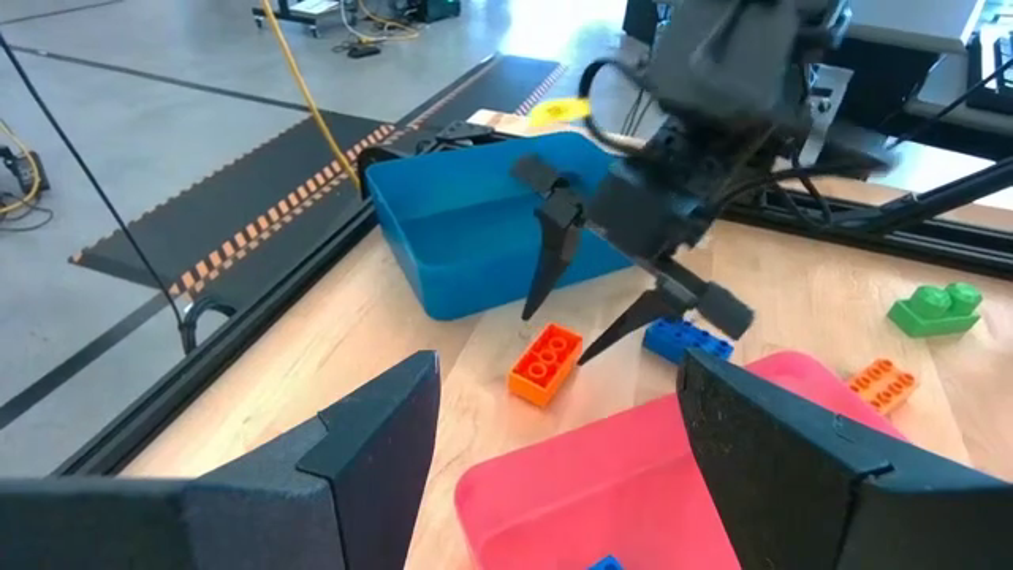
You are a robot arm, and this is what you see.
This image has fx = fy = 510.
The width across the orange block at pixel column 540, row 372 works out to 3.7cm.
Width-wise, the green block at pixel column 937, row 314 comes in at 4.3cm.
Comparing the orange block at pixel column 540, row 372 with the green block at pixel column 937, row 314, the object at greater depth is the green block.
